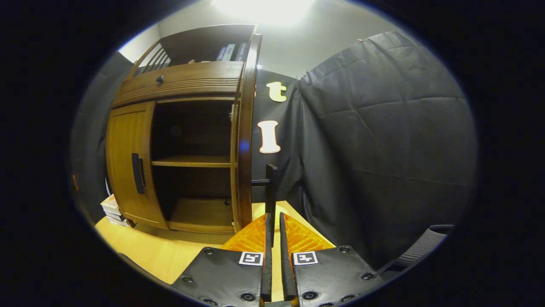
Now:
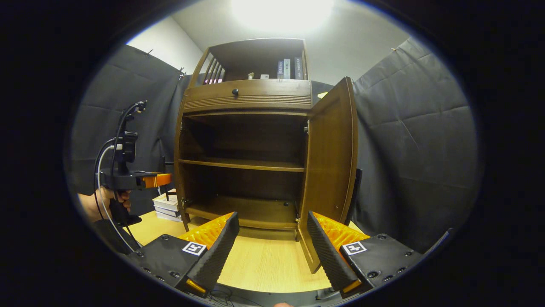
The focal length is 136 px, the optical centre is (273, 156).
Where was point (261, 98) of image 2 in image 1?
[184, 84]
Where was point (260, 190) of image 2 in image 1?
[199, 189]
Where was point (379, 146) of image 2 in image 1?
[330, 137]
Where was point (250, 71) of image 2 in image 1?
[192, 59]
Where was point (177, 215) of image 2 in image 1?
[122, 219]
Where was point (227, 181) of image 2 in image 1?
[165, 181]
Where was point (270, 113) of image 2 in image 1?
[191, 99]
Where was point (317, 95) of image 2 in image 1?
[266, 84]
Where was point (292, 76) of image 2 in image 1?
[231, 60]
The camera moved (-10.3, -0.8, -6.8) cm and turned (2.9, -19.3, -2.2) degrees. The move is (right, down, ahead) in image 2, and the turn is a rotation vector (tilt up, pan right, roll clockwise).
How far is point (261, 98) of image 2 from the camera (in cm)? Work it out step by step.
Match in image 1: (184, 84)
Lens distortion: too large to triangulate
Depth ~ 44.1 cm
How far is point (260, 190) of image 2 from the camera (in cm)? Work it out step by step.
Match in image 1: (199, 189)
Lens distortion: too large to triangulate
Depth ~ 82.9 cm
